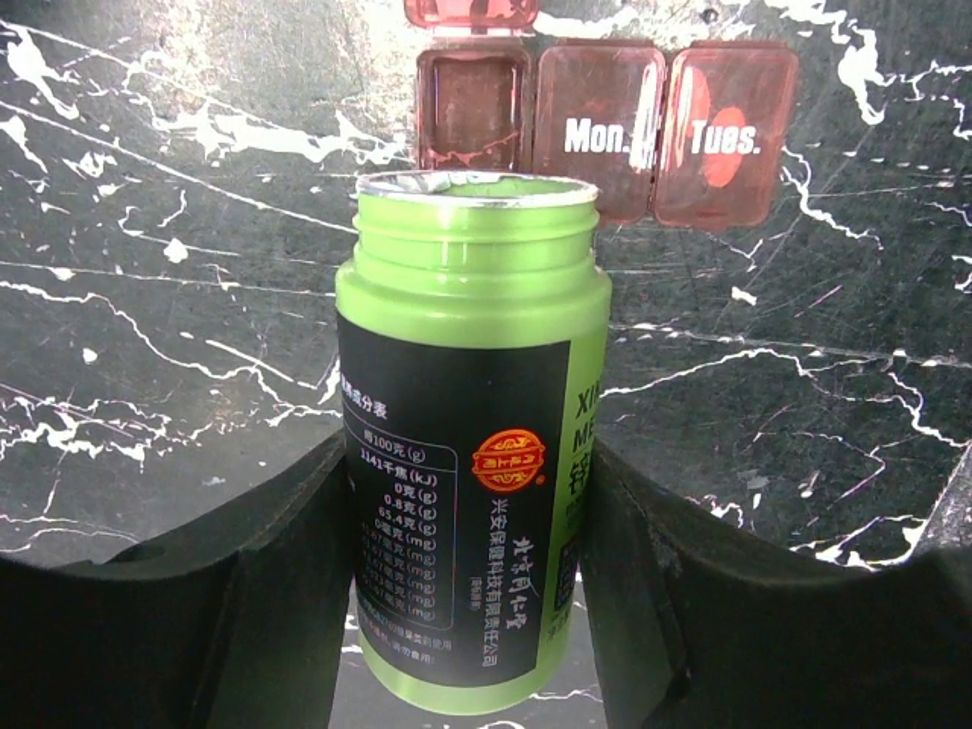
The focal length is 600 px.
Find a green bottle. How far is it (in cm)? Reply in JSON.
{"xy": [474, 295], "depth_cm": 8.7}
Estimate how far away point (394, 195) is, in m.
0.086
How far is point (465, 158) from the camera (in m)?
0.155
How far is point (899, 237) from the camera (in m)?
0.166
